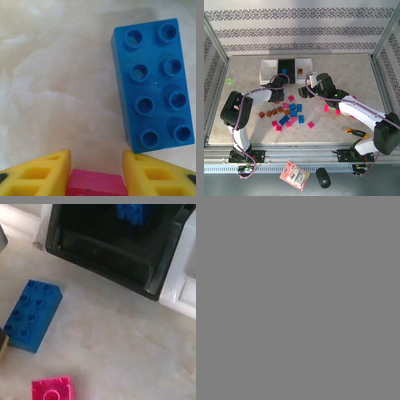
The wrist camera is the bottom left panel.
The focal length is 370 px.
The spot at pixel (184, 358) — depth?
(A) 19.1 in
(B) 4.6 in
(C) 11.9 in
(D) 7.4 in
C
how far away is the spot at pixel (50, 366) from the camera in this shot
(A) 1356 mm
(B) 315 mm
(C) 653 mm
B
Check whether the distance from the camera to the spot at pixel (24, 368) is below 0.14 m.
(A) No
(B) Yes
A
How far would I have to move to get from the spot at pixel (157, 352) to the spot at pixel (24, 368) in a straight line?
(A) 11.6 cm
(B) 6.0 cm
A
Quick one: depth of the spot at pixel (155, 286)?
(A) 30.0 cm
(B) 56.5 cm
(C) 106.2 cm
A
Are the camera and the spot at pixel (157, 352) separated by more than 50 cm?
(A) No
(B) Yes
A
